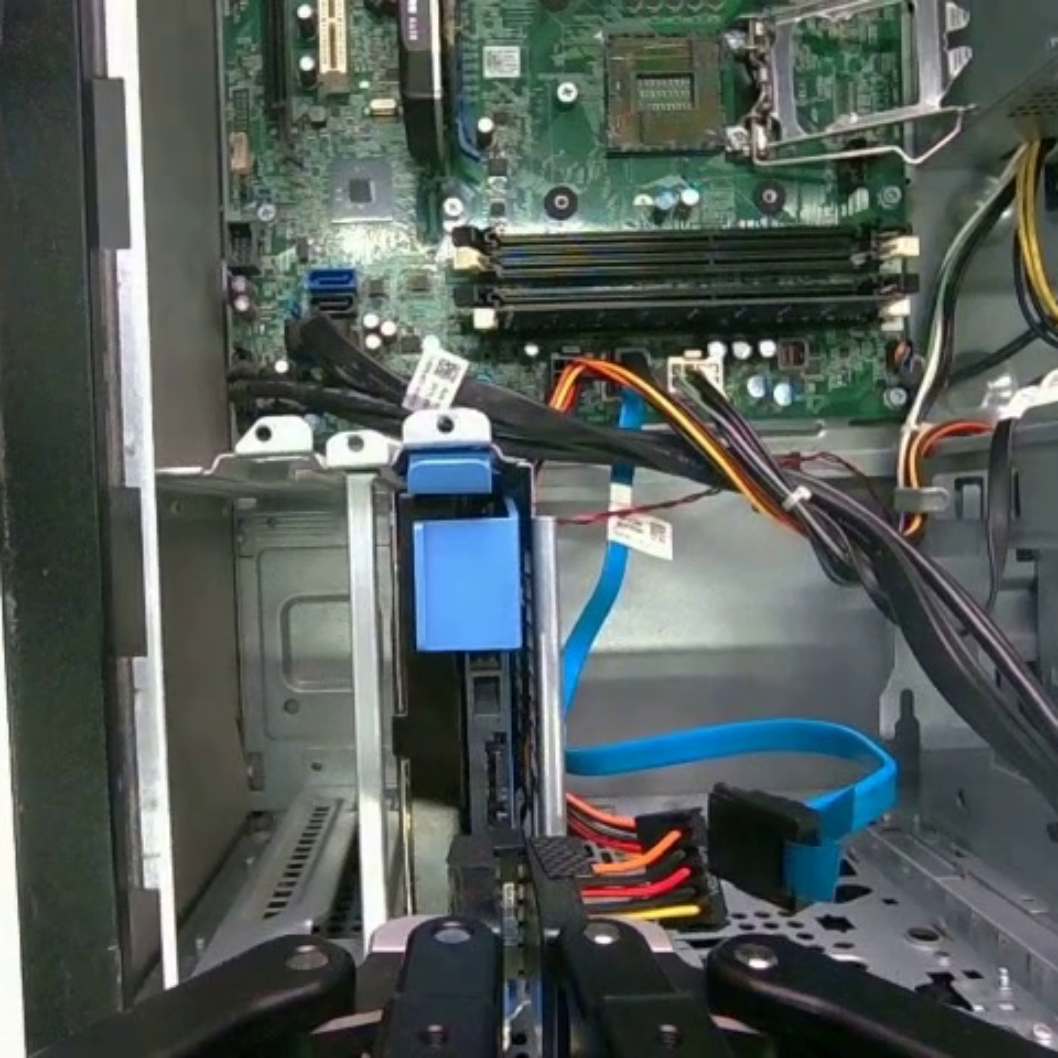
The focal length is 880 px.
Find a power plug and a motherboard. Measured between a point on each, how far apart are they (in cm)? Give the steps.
Power plug: pixel (638, 847), depth ≈ 18.5 cm
Motherboard: pixel (638, 133), depth ≈ 31.3 cm
Gap in the image plane ≈ 21.4 cm
Depth gap = 31.3 − 18.5 = 12.8 cm
Straight-line distance = √(gap in the image plane² + depth gap²) = √(21.4² + 12.8²) = 24.9 cm
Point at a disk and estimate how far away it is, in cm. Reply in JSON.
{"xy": [494, 739], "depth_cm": 18.2}
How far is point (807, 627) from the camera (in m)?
0.34
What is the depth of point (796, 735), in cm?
20.3
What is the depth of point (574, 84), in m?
0.31
